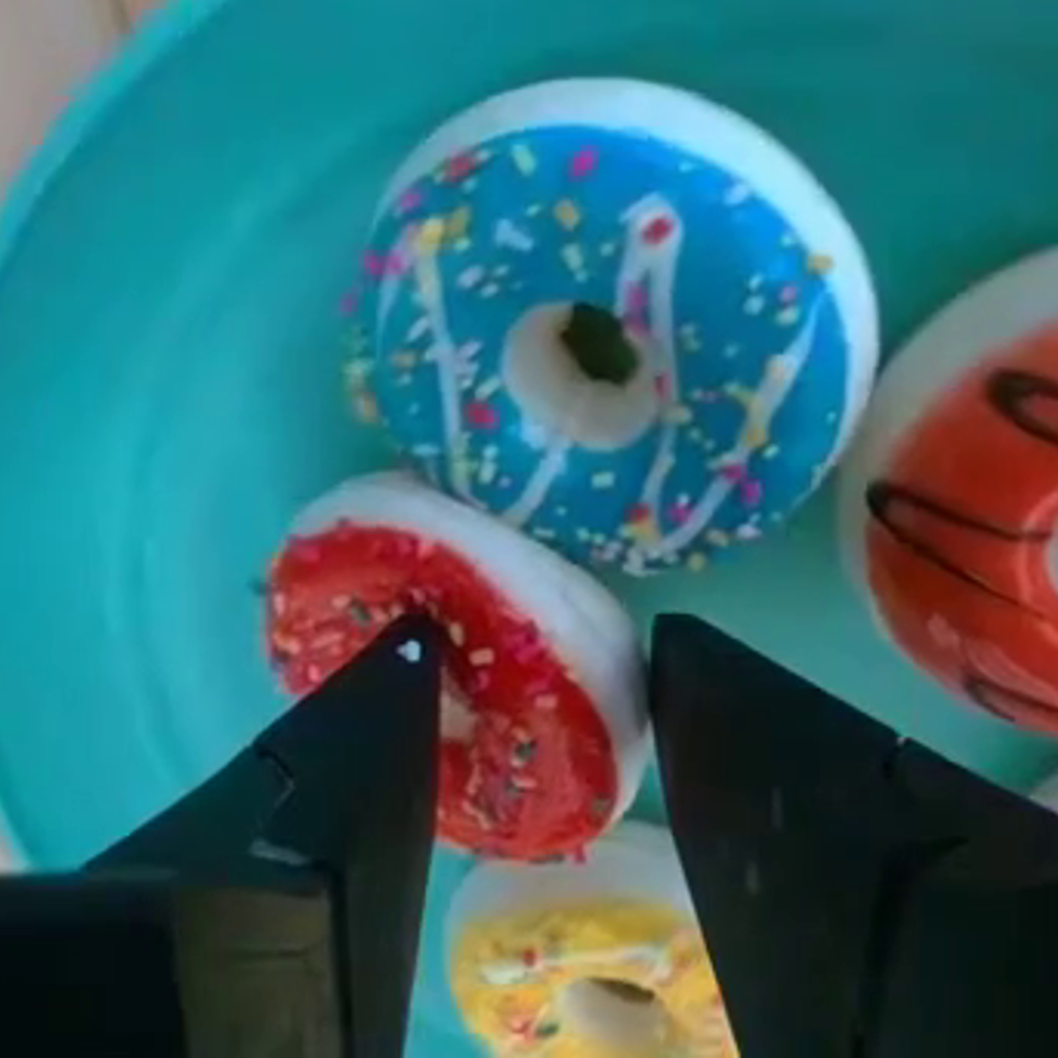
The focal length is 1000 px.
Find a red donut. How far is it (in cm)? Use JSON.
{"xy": [396, 550], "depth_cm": 9.9}
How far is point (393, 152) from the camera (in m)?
0.100
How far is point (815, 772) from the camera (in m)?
0.070
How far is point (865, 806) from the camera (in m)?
0.065
